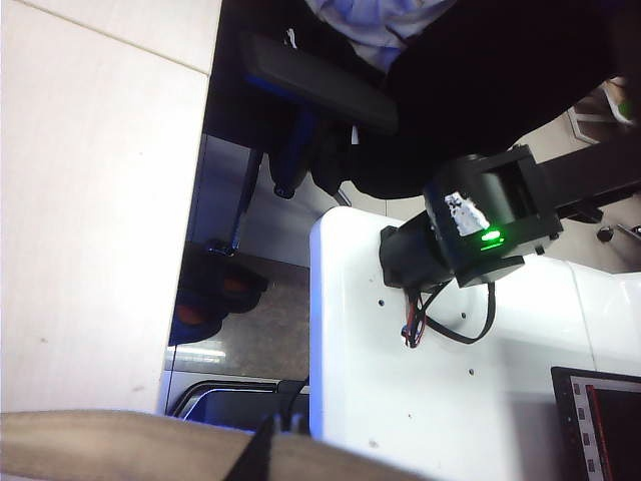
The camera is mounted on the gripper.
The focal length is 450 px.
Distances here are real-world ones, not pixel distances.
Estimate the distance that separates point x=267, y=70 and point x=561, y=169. 40.8 centimetres.
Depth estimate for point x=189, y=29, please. 37.9 centimetres.
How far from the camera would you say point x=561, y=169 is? 29.9 centimetres.
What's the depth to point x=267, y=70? 58.7 centimetres.
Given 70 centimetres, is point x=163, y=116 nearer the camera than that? Yes.
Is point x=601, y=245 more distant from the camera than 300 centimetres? No.
